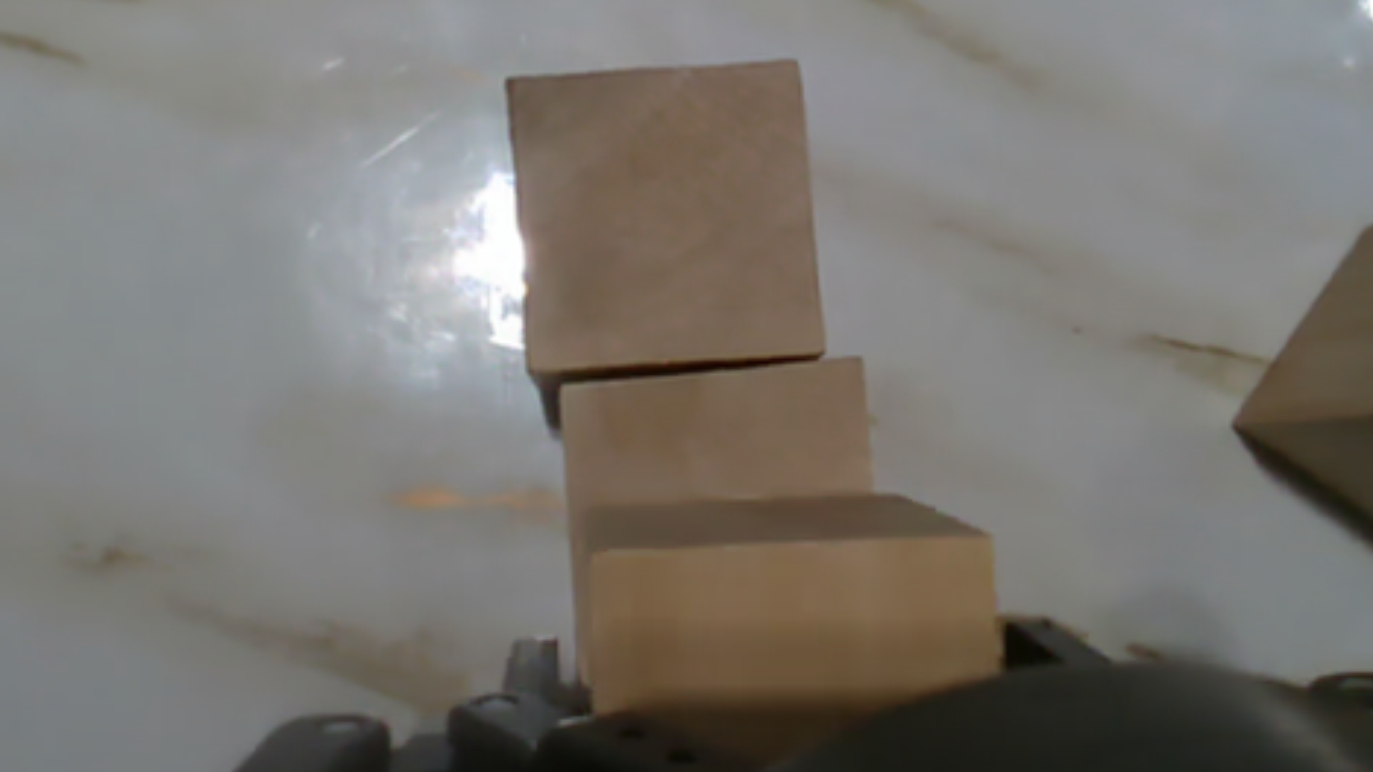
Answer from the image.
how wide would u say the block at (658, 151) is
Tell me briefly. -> Looks like 55 mm.
